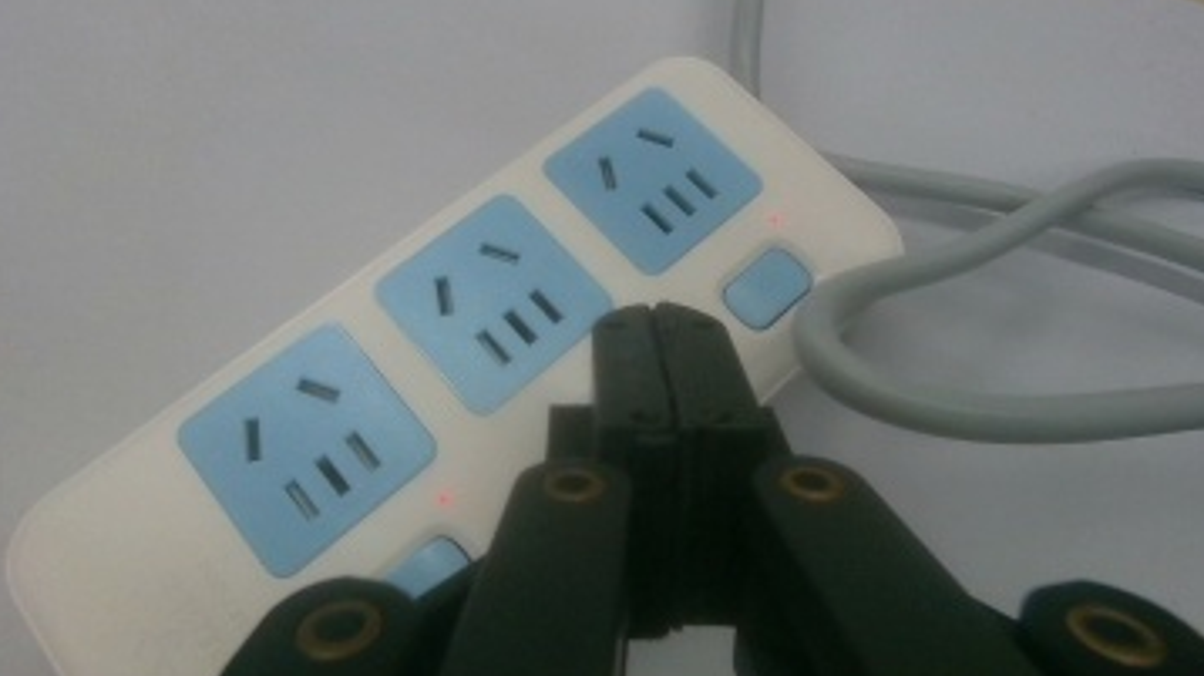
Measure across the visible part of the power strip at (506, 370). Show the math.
Actual span: about 16.2 cm
Edges: (63, 675), (819, 155)
Span in the image = sqrt((819 - 63)^2 + (675 - 155)^2) = 918 px
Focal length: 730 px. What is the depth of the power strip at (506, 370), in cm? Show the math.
Distance = focal length * actual span / span in the image = 730 * 16.2 / 918 = 12.9 cm
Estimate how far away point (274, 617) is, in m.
0.06
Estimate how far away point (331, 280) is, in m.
0.17
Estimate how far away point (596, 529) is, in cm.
6.6
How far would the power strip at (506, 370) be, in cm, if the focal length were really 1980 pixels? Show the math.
Distance = focal length * actual span / span in the image = 1980 * 16.2 / 918 = 34.9 cm
